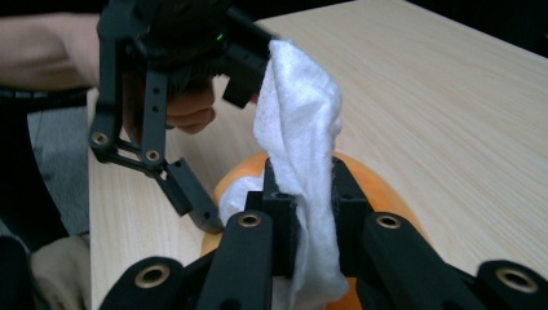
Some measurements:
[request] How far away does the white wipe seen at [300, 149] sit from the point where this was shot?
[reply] 7.9 centimetres
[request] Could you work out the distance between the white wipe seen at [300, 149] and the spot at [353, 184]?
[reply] 1.9 centimetres
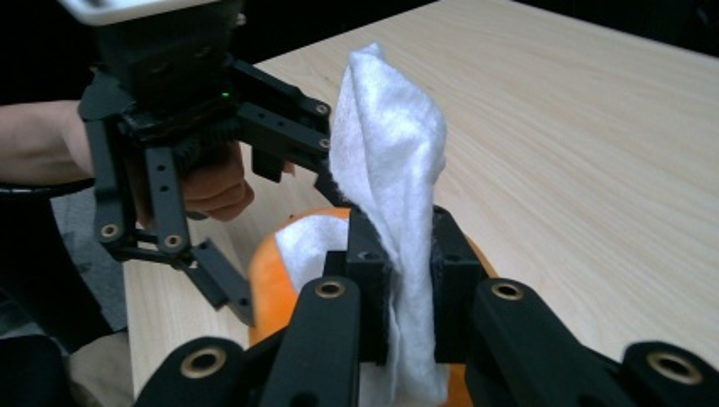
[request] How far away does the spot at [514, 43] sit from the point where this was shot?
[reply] 47.2 centimetres
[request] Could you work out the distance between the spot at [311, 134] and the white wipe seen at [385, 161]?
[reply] 9.9 centimetres
